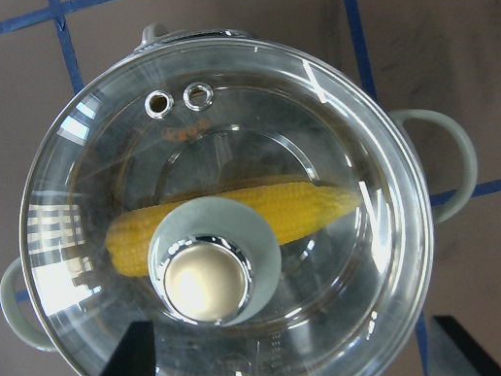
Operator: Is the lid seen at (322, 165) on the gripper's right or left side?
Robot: Measured against the claw, the lid seen at (322, 165) lies right.
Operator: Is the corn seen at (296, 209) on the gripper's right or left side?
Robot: Measured against the claw, the corn seen at (296, 209) lies right.
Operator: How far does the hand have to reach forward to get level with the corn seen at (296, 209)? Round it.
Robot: Along the gripper's pointing direction, the corn seen at (296, 209) lies ahead of the fingertips by 15 centimeters.
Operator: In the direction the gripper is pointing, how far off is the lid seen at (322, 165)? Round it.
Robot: The approach-axis offset between the TCP and the lid seen at (322, 165) is 17 centimeters.
